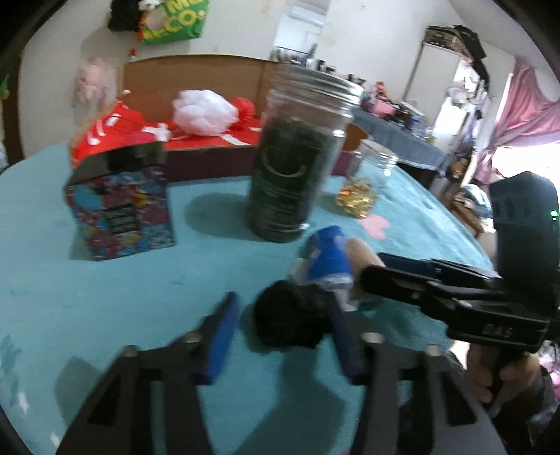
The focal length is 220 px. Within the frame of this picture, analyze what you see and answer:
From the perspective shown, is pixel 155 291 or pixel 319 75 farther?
pixel 155 291

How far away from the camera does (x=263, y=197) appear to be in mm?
149

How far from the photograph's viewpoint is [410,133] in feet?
3.49

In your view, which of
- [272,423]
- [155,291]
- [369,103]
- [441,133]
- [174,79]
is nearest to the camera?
[272,423]

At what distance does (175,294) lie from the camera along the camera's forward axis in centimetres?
11.9

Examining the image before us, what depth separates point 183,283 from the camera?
12.6 cm

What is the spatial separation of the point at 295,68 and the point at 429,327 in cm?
21.2

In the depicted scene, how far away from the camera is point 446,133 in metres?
1.28

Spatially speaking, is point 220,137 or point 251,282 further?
point 220,137

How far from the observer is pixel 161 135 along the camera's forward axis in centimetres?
24.1

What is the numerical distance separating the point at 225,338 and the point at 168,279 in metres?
0.06

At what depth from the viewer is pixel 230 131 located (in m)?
0.33

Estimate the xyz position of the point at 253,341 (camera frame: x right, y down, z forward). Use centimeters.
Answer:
(-1.5, 5.6, 11.2)

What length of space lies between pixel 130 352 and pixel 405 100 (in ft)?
7.24

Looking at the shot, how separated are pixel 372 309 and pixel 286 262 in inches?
2.95

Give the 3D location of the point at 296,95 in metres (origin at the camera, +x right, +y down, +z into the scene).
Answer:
(0.009, -0.083, 0.101)

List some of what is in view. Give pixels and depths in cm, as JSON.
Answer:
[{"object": "black frilly scrunchie", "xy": [292, 320], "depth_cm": 9.7}]

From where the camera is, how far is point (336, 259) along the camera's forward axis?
0.416ft
